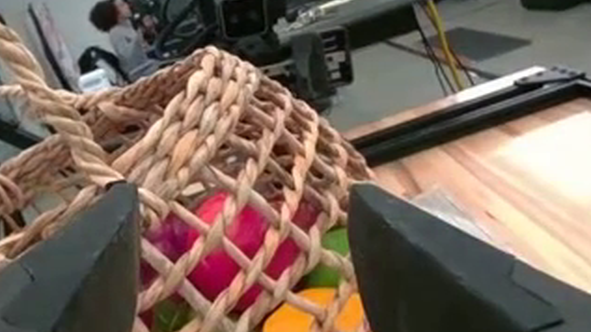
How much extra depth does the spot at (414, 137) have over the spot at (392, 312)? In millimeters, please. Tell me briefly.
by 696 millimeters

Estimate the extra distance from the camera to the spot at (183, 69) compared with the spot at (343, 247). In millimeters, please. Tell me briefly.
Around 97 millimeters, I think.

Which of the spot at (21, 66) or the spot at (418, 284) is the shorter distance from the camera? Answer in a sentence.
The spot at (418, 284) is closer.

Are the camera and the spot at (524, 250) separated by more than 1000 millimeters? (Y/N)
N

